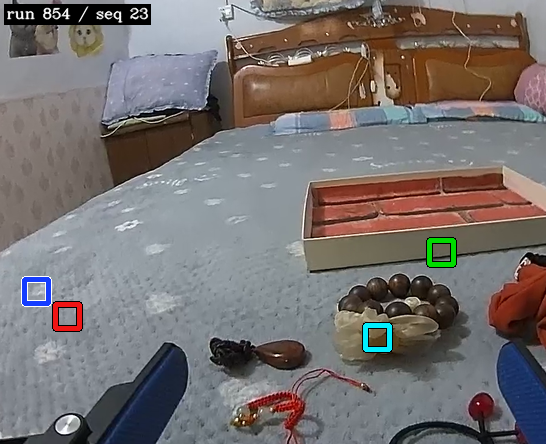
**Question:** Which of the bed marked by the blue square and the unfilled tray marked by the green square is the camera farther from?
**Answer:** The bed

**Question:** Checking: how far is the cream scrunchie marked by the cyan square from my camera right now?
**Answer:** Around 0.222 m

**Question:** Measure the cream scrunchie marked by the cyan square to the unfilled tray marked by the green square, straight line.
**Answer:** Around 0.175 m

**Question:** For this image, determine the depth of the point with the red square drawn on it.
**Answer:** Around 0.345 m

